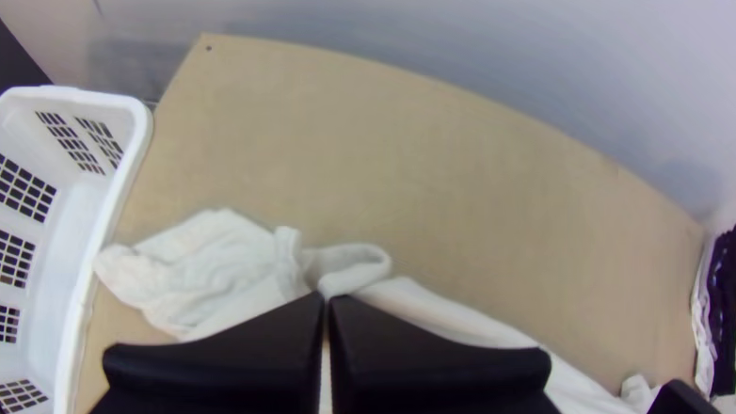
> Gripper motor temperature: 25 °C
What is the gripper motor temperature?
25 °C
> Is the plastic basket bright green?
No, the basket is white.
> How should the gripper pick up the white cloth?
Pinch a raised fold gently, then lift slowly.
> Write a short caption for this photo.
A robot gripper reaches toward white cloth on a tan tabletop beside a plastic basket.
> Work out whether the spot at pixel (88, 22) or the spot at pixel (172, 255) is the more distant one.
the spot at pixel (88, 22)
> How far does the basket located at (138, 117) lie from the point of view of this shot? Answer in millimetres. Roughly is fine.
275 mm
